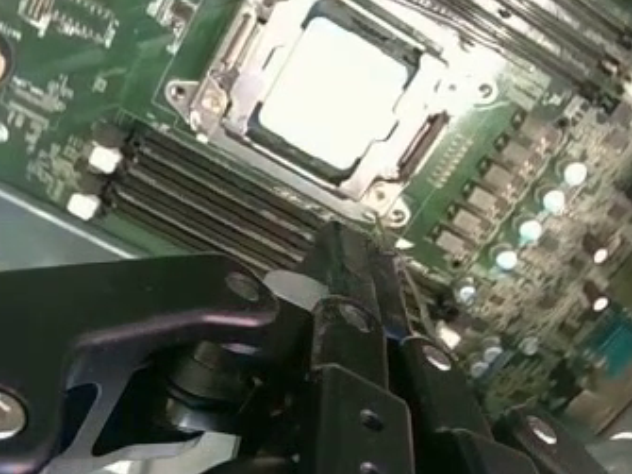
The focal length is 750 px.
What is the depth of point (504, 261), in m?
0.293
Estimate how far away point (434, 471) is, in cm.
10.3
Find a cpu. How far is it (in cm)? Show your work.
Pixel: (338, 89)
Opposite edges: (304, 154), (367, 42)
Span in the image = √((367 - 304)² + (154 - 42)²) = 129 px
Actual span ≈ 4.4 cm
Depth = focal length · actual span / span in the image = 750 · 4.4 / 129 = 25.6 cm
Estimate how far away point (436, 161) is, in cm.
28.1
